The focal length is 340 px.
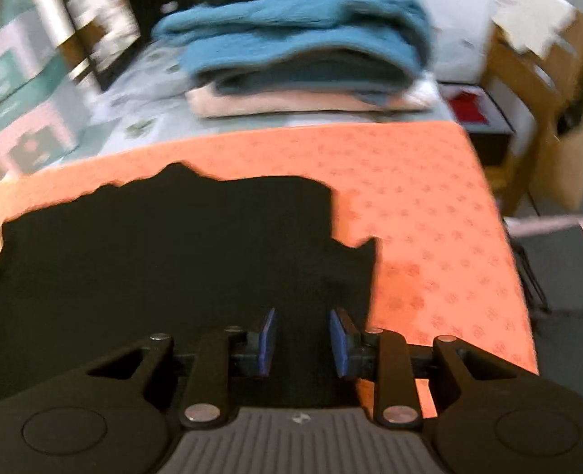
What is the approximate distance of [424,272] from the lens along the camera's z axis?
9.93 inches

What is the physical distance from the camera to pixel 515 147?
29.22 inches

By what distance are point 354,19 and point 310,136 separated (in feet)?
0.47

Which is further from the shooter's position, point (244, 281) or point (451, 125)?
point (451, 125)

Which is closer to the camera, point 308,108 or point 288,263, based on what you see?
point 288,263

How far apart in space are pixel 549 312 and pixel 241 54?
1.909ft

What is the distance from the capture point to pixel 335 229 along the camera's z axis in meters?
0.29

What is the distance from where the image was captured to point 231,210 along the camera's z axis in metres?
0.30

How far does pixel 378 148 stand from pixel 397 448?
336 mm

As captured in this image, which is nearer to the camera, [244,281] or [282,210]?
[244,281]

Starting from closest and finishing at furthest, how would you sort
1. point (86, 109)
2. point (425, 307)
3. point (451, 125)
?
1. point (425, 307)
2. point (451, 125)
3. point (86, 109)

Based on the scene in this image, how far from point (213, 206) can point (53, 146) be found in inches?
15.02

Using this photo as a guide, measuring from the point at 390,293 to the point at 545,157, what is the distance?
0.59 metres

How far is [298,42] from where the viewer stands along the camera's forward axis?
0.993ft

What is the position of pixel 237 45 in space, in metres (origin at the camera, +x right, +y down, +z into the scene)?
(-0.062, -0.211, 0.328)

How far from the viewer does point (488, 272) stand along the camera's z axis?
0.24 meters

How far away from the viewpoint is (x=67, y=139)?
453 mm

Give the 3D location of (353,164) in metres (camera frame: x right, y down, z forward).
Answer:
(0.063, -0.074, 0.337)

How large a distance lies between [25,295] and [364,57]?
0.45 metres

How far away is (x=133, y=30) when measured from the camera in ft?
2.24

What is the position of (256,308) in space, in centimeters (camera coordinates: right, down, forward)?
(-2.5, 5.0, 23.2)

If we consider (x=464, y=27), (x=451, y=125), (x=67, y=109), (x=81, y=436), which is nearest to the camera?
(x=81, y=436)

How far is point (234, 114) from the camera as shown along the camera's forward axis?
417 mm
